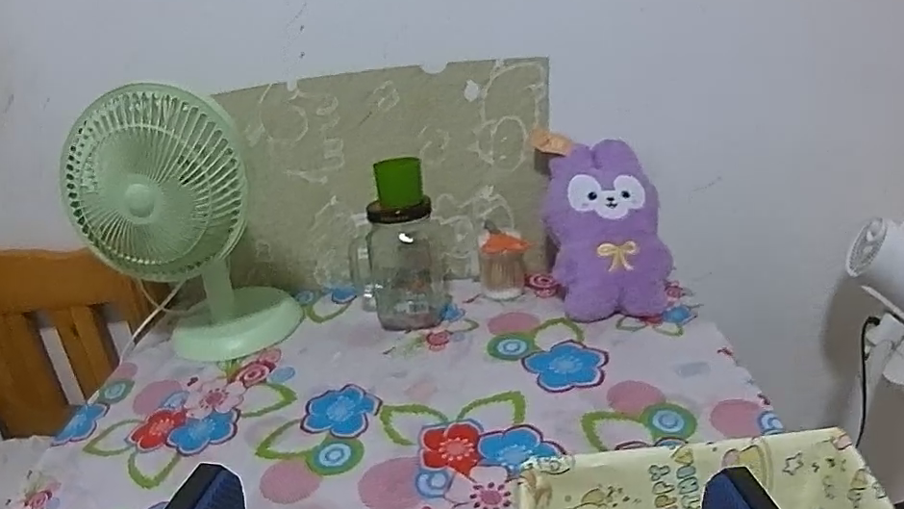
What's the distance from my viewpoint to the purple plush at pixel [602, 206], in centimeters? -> Estimated at 64.7 centimeters.
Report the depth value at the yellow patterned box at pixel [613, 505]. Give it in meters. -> Maybe 0.311 meters.
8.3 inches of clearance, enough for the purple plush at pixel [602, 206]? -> Yes
